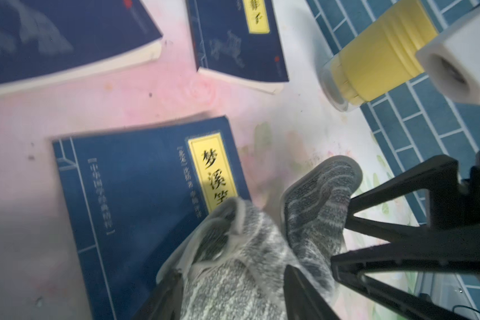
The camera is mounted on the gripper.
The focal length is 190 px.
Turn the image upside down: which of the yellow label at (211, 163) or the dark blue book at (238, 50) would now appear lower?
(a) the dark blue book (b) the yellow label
a
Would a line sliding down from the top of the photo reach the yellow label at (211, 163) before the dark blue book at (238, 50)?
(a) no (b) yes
a
